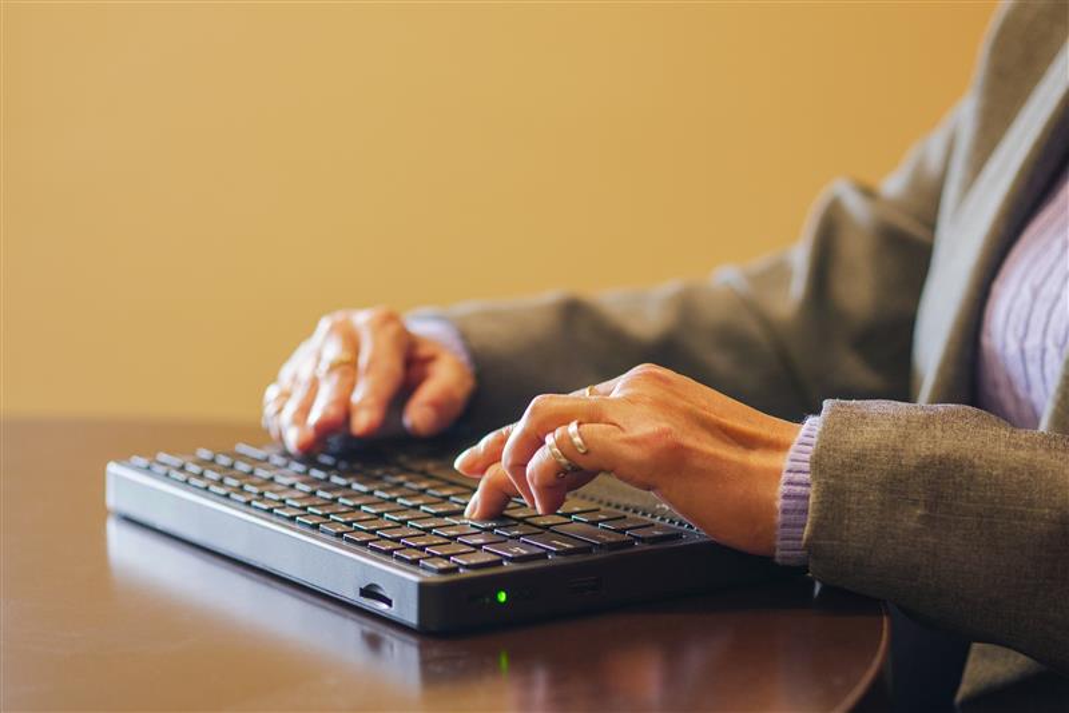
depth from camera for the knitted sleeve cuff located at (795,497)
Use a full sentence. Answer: Along the camera's viewing axis, the knitted sleeve cuff located at (795,497) is 89.7 centimetres out.
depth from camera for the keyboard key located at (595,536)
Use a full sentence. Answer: Along the camera's viewing axis, the keyboard key located at (595,536) is 88.7 centimetres out.
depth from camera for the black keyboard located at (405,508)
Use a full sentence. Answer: Along the camera's viewing axis, the black keyboard located at (405,508) is 96.1 centimetres out.
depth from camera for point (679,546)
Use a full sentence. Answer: Along the camera's viewing axis, point (679,546) is 88.3 centimetres out.
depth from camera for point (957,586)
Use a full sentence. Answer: Along the camera's viewing axis, point (957,586) is 87.3 centimetres out.
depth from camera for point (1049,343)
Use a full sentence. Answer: Along the camera's viewing axis, point (1049,343) is 119.7 centimetres out.
